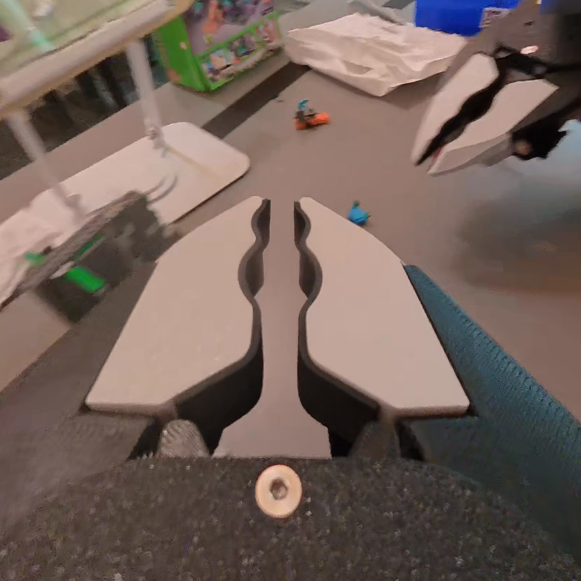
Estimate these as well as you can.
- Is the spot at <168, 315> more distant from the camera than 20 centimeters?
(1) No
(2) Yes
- 1
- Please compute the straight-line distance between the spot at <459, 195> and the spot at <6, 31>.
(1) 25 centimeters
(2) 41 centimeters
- 2
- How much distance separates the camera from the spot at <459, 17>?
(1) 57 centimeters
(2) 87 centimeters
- 1
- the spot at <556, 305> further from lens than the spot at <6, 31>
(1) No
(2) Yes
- 2
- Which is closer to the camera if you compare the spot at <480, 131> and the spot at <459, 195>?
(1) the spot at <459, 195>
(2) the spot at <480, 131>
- 2
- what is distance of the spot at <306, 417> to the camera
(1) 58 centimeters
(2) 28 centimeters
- 2
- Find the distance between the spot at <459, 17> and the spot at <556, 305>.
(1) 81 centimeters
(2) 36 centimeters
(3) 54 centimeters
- 3
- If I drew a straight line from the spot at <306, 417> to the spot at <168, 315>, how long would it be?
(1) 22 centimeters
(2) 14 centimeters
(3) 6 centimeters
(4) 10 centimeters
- 1
